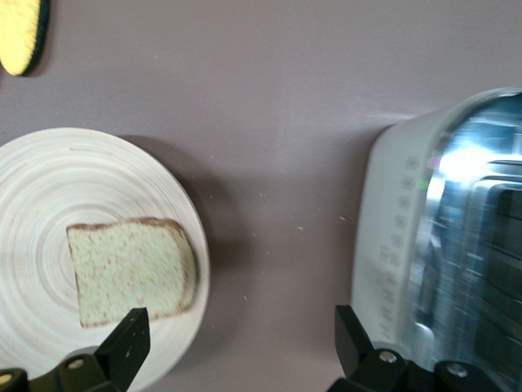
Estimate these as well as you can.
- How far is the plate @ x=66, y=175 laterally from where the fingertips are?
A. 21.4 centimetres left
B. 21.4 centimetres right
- A. 21.4 centimetres left
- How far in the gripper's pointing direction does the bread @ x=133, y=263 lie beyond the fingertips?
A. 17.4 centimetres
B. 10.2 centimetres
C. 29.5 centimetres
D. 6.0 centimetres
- A. 17.4 centimetres
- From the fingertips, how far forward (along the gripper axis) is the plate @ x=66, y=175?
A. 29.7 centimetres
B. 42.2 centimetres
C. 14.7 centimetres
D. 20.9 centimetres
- D. 20.9 centimetres
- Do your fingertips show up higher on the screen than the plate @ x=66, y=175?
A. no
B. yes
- A. no
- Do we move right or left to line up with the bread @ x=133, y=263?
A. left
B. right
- A. left
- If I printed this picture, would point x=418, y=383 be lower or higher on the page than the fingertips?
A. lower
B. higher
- A. lower
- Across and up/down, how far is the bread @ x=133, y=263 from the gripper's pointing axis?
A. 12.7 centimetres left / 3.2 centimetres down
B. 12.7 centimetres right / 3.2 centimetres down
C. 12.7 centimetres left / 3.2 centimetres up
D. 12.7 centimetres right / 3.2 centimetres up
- A. 12.7 centimetres left / 3.2 centimetres down
